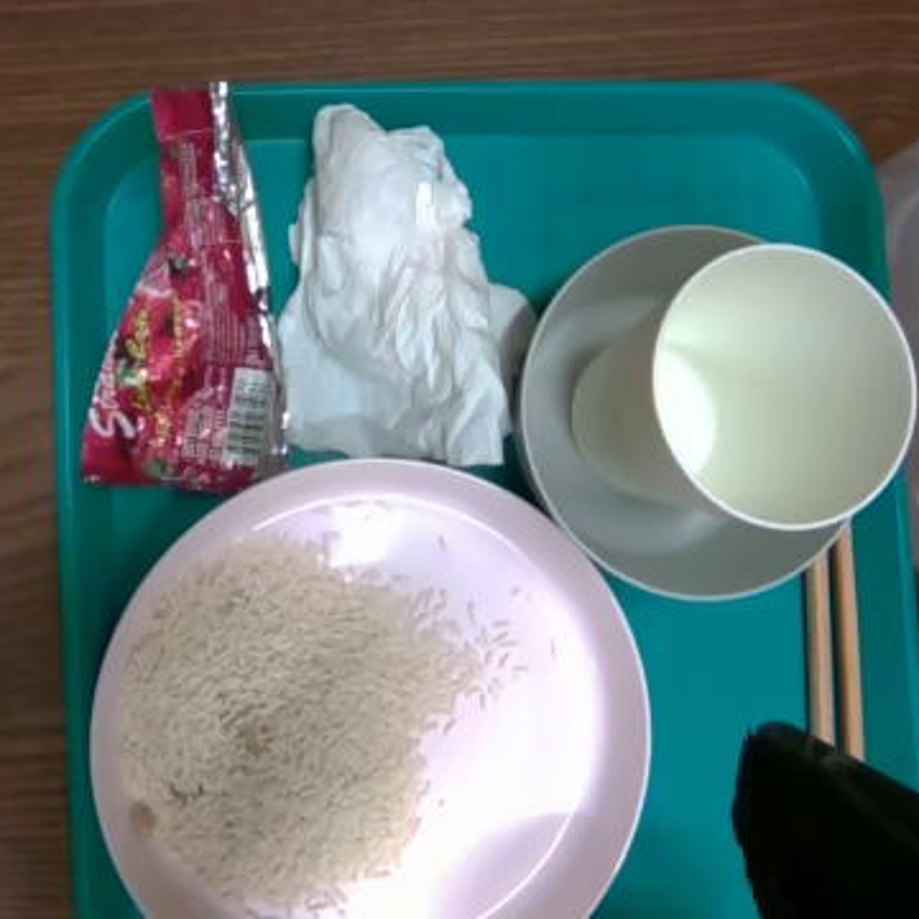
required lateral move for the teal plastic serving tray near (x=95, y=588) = Left
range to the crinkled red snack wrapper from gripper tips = 21.7 cm
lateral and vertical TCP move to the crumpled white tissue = 1.3 cm to the right, 0.4 cm up
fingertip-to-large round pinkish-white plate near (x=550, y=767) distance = 22.5 cm
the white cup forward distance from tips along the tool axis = 17.3 cm
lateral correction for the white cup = Right
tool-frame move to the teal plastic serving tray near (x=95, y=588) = 8.5 cm to the left, 9.1 cm down, 16.3 cm forward
